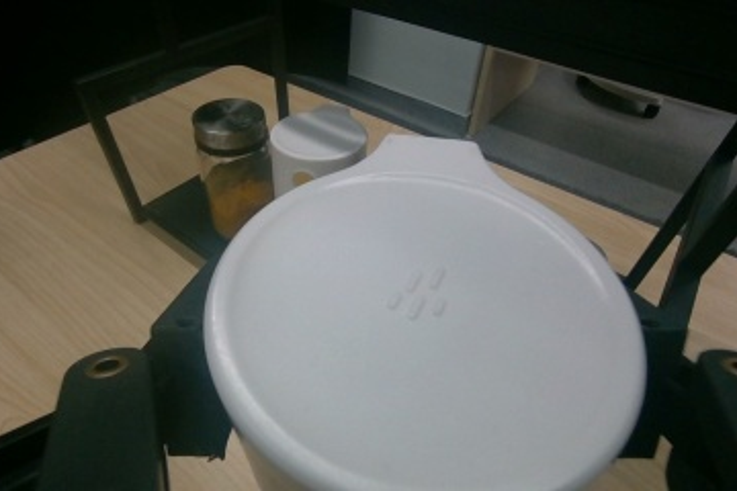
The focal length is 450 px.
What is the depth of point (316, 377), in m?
0.065
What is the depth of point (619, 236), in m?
0.449
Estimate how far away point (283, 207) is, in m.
0.090
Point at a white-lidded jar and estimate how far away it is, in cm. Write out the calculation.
Position in the image: (426, 316)
Endpoints: (205, 314), (635, 314)
Size in pixels = 635 − 205 = 430 px
Real size ≈ 7.1 cm
Distance from the camera = focal length × real size / size in pixels = 450 × 7.1 / 430 = 7.4 cm
